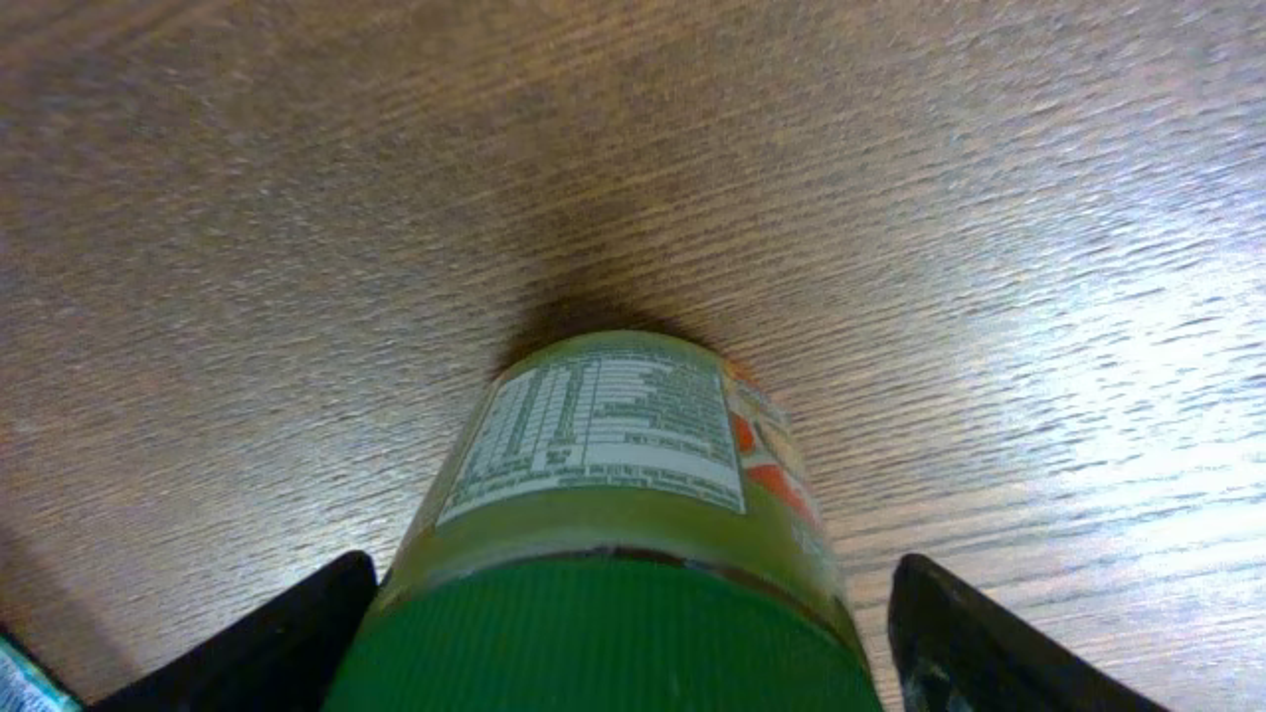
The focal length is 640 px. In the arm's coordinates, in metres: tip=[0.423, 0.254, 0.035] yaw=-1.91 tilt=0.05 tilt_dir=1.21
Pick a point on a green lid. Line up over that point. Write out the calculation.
Green lid: at (560, 633)
Spot straight below the gripper: (636, 444)
Offset right in the image: about -0.005 m
Offset up in the image: about 0.023 m (as if seen from straight overhead; perspective puts the point's pixel below the landing spot)
Image right, in the arm's axes = (cos(yaw), sin(yaw)) = (cos(-1.91), sin(-1.91)) = (-0.333, -0.943)
Image up, in the arm's axes = (-sin(yaw), cos(yaw)) = (0.943, -0.333)
Move = offset right * image right + offset up * image up = -0.005 * (-0.333, -0.943) + 0.023 * (0.943, -0.333) = (0.023, -0.003) m
New position = tip + move = (0.423, 0.254) + (0.023, -0.003) = (0.446, 0.251) m
Distance to move = sqrt(0.023^2 + (-0.003)^2) = 0.023 m
Already lined up (within 0.02 m)? 0.023 >= 0.02, so no
